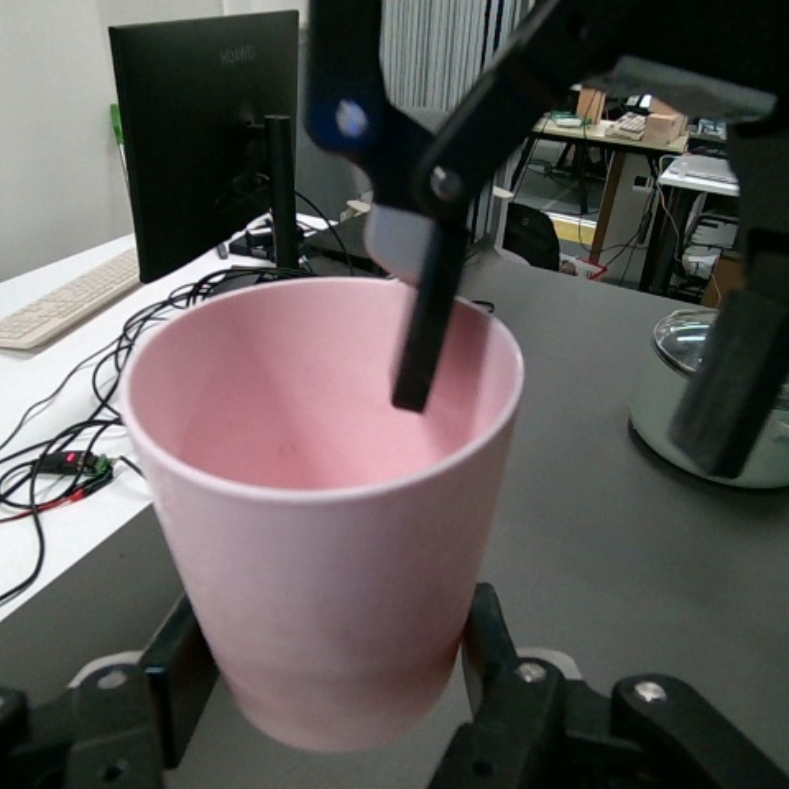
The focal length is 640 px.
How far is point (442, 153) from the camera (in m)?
0.117
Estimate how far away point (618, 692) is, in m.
0.106
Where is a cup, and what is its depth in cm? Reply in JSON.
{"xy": [327, 528], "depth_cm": 8.2}
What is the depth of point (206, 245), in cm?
99.1
